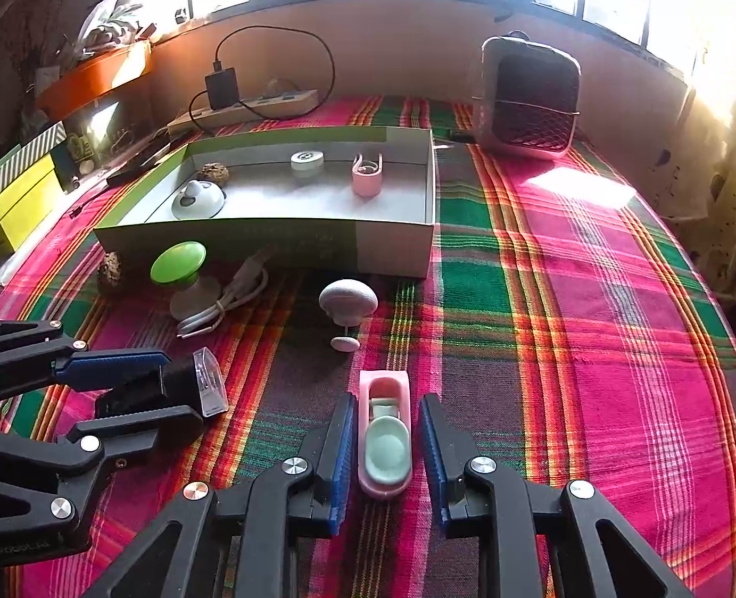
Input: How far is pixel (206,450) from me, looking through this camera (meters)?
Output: It's roughly 0.114 meters from the lens.
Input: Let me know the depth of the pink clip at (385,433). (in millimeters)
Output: I'd say 99 millimeters.
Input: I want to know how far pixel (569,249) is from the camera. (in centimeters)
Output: It's about 19.5 centimeters away.
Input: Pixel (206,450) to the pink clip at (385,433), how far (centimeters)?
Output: My estimate is 7.7 centimeters.
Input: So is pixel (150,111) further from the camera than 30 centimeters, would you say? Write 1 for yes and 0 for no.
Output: 1
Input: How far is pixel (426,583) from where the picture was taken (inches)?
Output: 3.1 inches.
